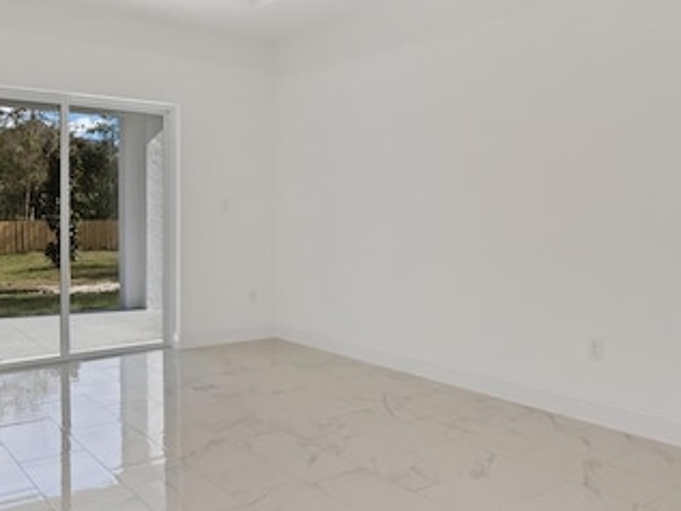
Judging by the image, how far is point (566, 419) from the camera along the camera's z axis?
160 inches

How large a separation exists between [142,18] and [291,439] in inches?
140

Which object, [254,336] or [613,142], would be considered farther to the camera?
[254,336]

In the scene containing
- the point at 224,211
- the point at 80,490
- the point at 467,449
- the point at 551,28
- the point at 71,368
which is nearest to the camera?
the point at 80,490

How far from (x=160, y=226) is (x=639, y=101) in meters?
3.76

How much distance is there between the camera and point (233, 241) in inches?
236

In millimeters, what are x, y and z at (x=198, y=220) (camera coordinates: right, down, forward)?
(-1243, -310, 5757)

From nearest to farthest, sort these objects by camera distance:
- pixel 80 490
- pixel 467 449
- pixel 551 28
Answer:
pixel 80 490, pixel 467 449, pixel 551 28

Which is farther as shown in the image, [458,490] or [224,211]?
[224,211]

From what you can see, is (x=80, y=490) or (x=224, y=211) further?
(x=224, y=211)

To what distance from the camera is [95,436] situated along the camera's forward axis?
3495mm

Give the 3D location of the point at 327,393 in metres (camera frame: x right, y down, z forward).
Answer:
(-0.10, 0.89, 4.44)

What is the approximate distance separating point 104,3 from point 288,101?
1.82 metres

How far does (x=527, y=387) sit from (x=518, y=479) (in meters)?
1.27

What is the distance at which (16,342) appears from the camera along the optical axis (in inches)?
205

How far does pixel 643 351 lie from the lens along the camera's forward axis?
3.80 metres

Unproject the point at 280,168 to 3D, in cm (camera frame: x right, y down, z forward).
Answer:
(-57, -80, 613)

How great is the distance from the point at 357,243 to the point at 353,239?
0.20ft

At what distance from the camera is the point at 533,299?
14.1ft

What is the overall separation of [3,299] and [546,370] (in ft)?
12.7

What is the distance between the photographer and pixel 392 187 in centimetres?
516

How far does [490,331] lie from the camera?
14.9 feet

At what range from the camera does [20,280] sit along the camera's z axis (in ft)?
16.3
